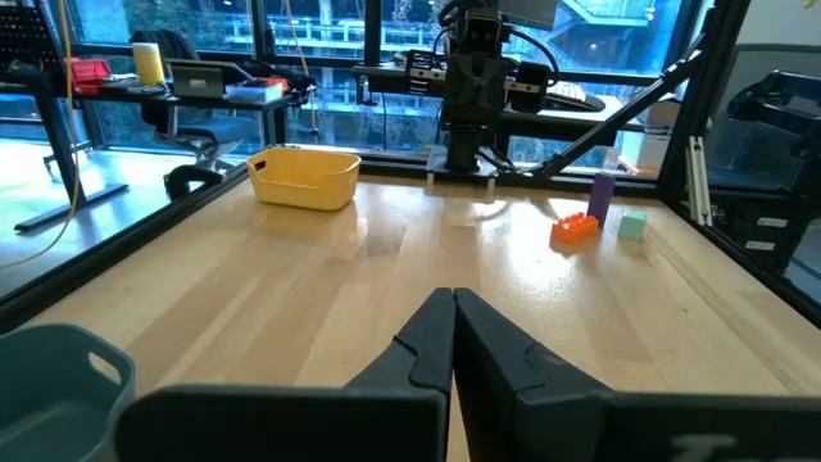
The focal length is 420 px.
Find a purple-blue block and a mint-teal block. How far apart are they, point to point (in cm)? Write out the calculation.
Purple-blue block: pixel (606, 181), depth ≈ 59.0 cm
Mint-teal block: pixel (634, 220), depth ≈ 57.2 cm
Offset across the image ≈ 6.4 cm
Depth offset = 59.0 - 57.2 = 1.8 cm
Total distance = √(offset across the image² + depth offset²) = √(6.4² + 1.8²) = 6.6 cm
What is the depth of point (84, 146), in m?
3.563
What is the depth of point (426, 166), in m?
0.754
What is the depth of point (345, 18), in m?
3.311
